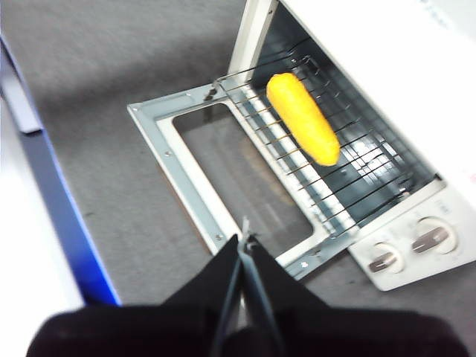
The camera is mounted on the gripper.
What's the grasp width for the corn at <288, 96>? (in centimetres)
Around 4.3 cm across.
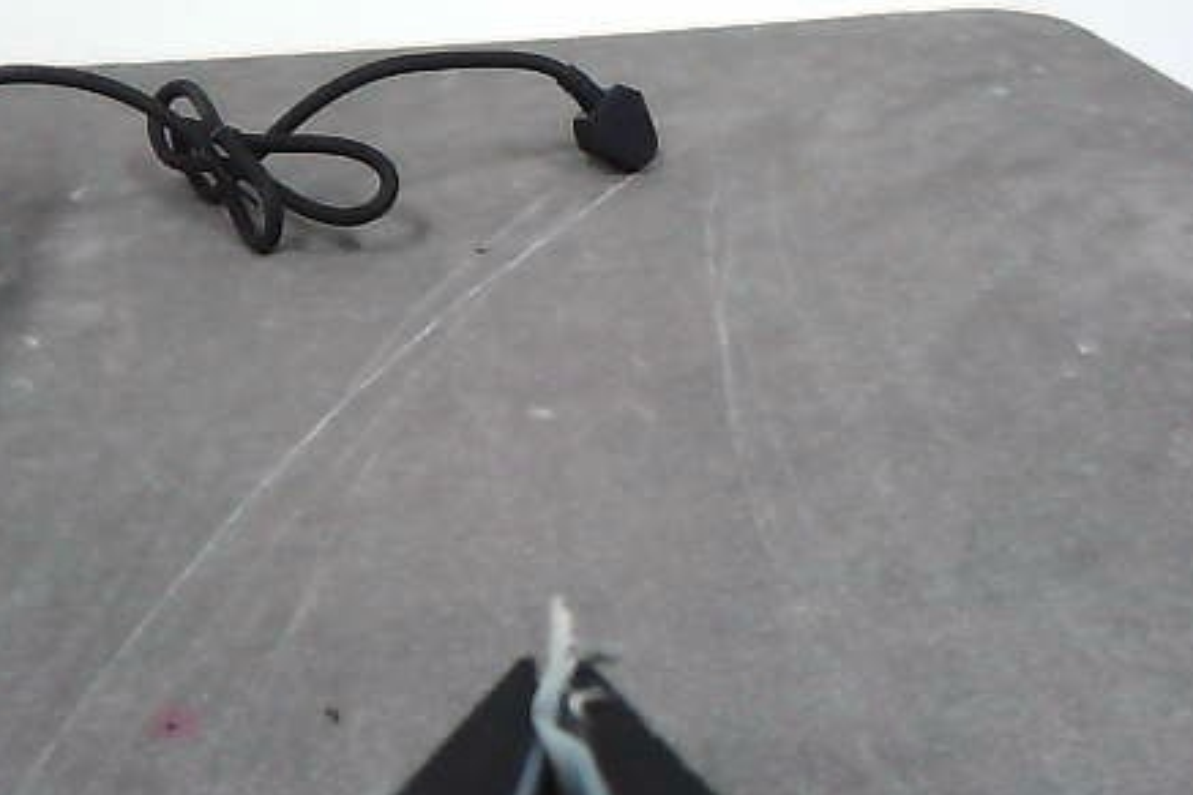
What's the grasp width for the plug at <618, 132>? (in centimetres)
Around 3.5 cm across.
